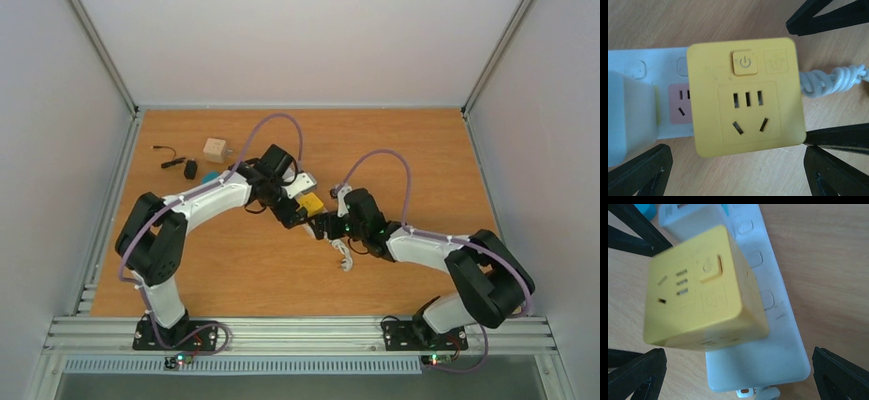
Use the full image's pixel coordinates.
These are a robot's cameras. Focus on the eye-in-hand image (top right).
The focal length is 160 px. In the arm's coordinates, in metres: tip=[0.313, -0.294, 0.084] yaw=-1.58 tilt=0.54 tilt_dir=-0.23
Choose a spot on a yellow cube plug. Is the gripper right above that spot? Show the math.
Yellow cube plug: at (746, 96)
Where the gripper would land: (738, 153)
Gap right in the image ≈ 0.003 m
Gap up in the image ≈ 0.033 m
Image right, in the arm's axes = (cos(yaw), sin(yaw)) = (cos(-1.58), sin(-1.58)) = (-0.009, -1.000)
Image up, in the arm's axes = (-sin(yaw), cos(yaw)) = (1.000, -0.009)
Move = gap right * image right + gap up * image up = 0.003 * (-0.009, -1.000) + 0.033 * (1.000, -0.009) = (0.033, -0.003) m
Goal = tip + move = (0.313, -0.294) + (0.033, -0.003) = (0.346, -0.297) m
Distance to move = sqrt(0.033^2 + (-0.003)^2) = 0.033 m
Lined up (within 0.02 m)? 0.033 >= 0.02, so no
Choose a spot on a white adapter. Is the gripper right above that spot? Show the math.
White adapter: at (628, 116)
Where the gripper would land: (738, 153)
Gap right in the image ≈ -0.060 m
Gap up in the image ≈ 0.022 m
Image right, in the arm's axes = (cos(yaw), sin(yaw)) = (cos(-1.58), sin(-1.58)) = (-0.009, -1.000)
Image up, in the arm's axes = (-sin(yaw), cos(yaw)) = (1.000, -0.009)
Move = gap right * image right + gap up * image up = -0.060 * (-0.009, -1.000) + 0.022 * (1.000, -0.009) = (0.023, 0.060) m
Goal = tip + move = (0.313, -0.294) + (0.023, 0.060) = (0.336, -0.234) m
Distance to move = sqrt(0.023^2 + 0.060^2) = 0.064 m
Lined up (within 0.02 m)? 0.064 >= 0.02, so no
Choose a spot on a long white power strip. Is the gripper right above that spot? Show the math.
Long white power strip: at (653, 61)
Where the gripper would land: (738, 153)
Gap right in the image ≈ -0.069 m
Gap up in the image ≈ 0.066 m
Image right, in the arm's axes = (cos(yaw), sin(yaw)) = (cos(-1.58), sin(-1.58)) = (-0.009, -1.000)
Image up, in the arm's axes = (-sin(yaw), cos(yaw)) = (1.000, -0.009)
Move = gap right * image right + gap up * image up = -0.069 * (-0.009, -1.000) + 0.066 * (1.000, -0.009) = (0.067, 0.068) m
Goal = tip + move = (0.313, -0.294) + (0.067, 0.068) = (0.380, -0.226) m
Distance to move = sqrt(0.067^2 + 0.068^2) = 0.095 m
Lined up (within 0.02 m)? 0.095 >= 0.02, so no
